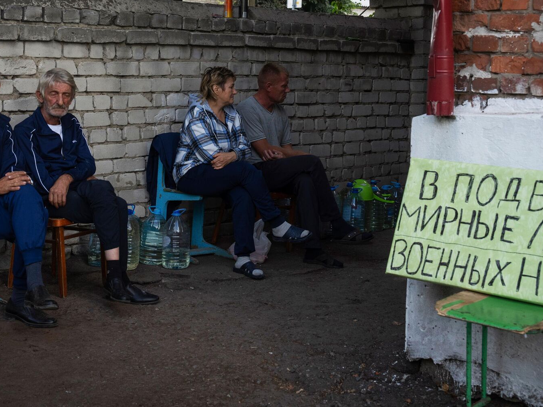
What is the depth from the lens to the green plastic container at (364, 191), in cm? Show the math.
Edge pixels: (356, 179), (372, 200)
True span parallel to the image plane ~ 26.3 cm
Span in the image = sqrt((372 - 356)**2 + (200 - 179)**2) = 26 px
Focal length ~ 750 px
Distance = focal length * true span / span in the image = 750 * 26.3 / 26 = 758.7 cm
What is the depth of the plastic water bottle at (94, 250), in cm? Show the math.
Edge pixels: (93, 232), (94, 266)
True span parallel to the image plane ~ 25.7 cm
Span in the image = sqrt((94 - 93)**2 + (266 - 232)**2) = 34 px
Distance = focal length * true span / span in the image = 750 * 25.7 / 34 = 566.9 cm
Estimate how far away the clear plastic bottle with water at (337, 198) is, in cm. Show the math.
Edge pixels: (334, 185), (339, 210)
True span parallel to the image plane ~ 25.3 cm
Span in the image = sqrt((339 - 334)**2 + (210 - 185)**2) = 25 px
Distance = focal length * true span / span in the image = 750 * 25.3 / 25 = 759.0 cm
